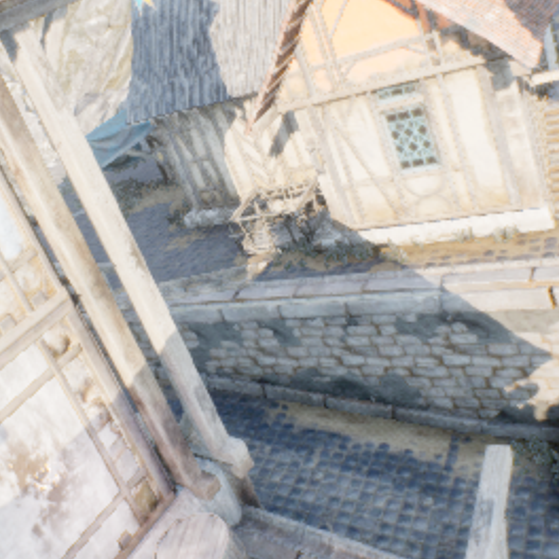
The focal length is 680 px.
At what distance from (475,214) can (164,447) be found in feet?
25.7

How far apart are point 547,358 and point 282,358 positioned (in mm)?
5097

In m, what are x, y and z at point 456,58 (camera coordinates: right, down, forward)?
(2.93, -3.80, 11.56)

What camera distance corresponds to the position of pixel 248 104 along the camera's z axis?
1642 centimetres

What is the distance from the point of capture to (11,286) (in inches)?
262

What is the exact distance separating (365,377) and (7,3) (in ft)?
33.6

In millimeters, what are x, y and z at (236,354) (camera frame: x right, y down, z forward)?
(-1041, 1583, 15213)

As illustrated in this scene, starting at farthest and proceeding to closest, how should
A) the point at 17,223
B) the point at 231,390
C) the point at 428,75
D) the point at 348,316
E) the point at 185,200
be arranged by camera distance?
1. the point at 185,200
2. the point at 231,390
3. the point at 348,316
4. the point at 428,75
5. the point at 17,223

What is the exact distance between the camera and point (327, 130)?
13.4m

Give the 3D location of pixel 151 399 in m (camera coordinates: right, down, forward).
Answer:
(-1.54, 1.36, 7.98)

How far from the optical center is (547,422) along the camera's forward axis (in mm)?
13039

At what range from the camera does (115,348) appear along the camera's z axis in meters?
7.58

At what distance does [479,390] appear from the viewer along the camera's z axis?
13204 millimetres

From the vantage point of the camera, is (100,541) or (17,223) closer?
(17,223)

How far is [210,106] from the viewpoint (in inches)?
663

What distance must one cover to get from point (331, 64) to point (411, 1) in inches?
71.5

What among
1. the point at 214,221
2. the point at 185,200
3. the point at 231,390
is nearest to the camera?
the point at 231,390

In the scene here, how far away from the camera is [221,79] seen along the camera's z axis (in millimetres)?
16111

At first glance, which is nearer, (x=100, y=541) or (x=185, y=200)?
(x=100, y=541)

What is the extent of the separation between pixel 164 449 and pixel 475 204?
7815 mm

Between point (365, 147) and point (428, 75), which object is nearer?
point (428, 75)

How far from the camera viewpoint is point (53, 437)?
7.16 meters

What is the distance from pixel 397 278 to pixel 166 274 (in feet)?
21.1
